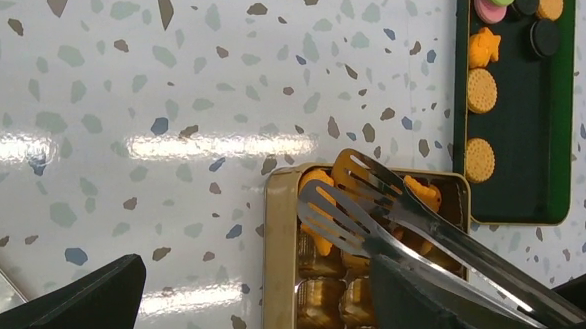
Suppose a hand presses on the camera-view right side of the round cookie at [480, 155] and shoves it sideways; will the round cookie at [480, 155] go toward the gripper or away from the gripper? toward the gripper
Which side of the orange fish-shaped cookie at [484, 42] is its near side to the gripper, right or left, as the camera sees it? left
